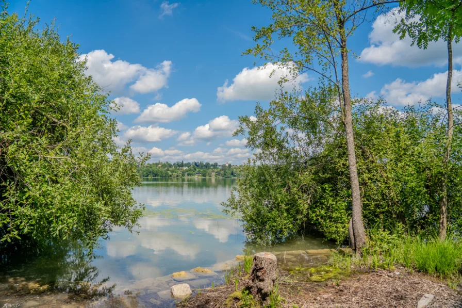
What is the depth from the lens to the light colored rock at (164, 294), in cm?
807.4
